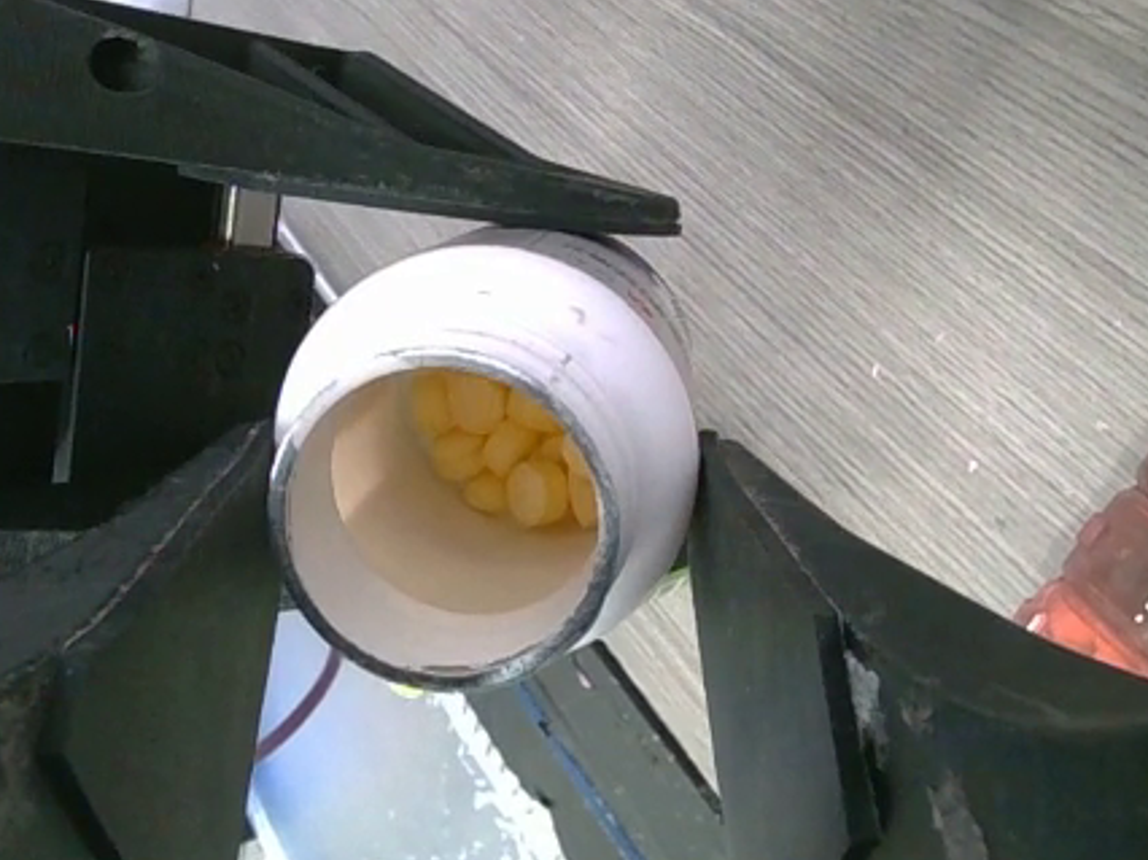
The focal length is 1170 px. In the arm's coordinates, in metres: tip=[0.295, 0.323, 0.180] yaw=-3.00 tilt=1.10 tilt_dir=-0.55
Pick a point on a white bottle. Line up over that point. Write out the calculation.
White bottle: at (445, 594)
Where the gripper would land: (481, 453)
Error right in the image ≈ 0.013 m (as if seen from straight overhead; perspective puts the point's pixel left of the landing spot)
Error up in the image ≈ -0.011 m
Image right, in the arm's axes = (cos(yaw), sin(yaw)) = (cos(-3.00), sin(-3.00)) = (-0.990, -0.141)
Image up, in the arm's axes = (-sin(yaw), cos(yaw)) = (0.141, -0.990)
Move = error right * image right + error up * image up = 0.013 * (-0.990, -0.141) + (-0.011) * (0.141, -0.990) = (-0.014, 0.009) m
Goal = tip + move = (0.295, 0.323) + (-0.014, 0.009) = (0.281, 0.332) m
Length of the move = sqrt((-0.014)^2 + 0.009^2) = 0.017 m
Lined up already (within 0.02 m)? 0.017 < 0.02, so yes
